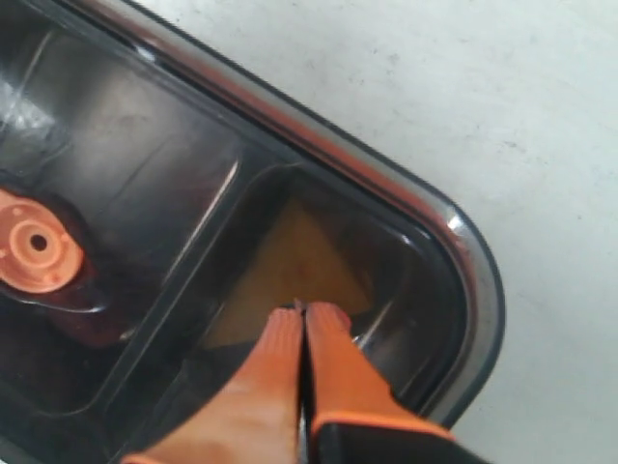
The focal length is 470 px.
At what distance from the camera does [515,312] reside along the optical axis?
197 millimetres

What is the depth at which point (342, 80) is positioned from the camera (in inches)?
7.63

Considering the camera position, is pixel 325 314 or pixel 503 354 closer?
pixel 325 314

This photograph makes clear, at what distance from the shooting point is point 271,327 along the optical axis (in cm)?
10.0

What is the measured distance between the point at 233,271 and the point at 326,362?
102 mm

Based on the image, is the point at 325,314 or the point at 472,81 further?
the point at 472,81

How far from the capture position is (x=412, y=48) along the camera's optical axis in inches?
7.40

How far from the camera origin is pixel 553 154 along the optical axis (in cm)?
18.6

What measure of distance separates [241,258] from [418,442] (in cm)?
12.7

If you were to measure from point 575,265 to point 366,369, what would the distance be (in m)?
0.143

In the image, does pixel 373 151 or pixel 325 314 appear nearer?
pixel 325 314

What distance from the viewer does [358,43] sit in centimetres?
19.1

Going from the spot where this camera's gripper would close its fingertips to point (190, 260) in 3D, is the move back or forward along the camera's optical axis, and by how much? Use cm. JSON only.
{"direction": "forward", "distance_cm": 6.5}

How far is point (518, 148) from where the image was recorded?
0.187 m

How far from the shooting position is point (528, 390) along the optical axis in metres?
0.201

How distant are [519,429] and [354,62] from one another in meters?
0.169

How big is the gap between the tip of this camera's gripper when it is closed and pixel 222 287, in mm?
72

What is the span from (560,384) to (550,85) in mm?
121

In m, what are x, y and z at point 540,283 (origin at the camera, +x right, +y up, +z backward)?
(0.094, -0.029, -0.194)

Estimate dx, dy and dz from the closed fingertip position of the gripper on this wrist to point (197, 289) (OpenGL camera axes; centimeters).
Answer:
(-4.2, 0.2, -6.6)

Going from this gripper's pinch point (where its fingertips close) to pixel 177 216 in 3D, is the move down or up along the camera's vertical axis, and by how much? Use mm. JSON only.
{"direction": "up", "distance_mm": 31}

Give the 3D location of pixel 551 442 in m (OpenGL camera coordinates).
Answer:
(0.103, -0.097, -0.203)

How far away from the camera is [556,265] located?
0.192m

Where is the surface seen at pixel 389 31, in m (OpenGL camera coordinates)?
(0.032, 0.071, -0.188)

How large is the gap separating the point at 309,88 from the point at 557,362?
0.152 metres
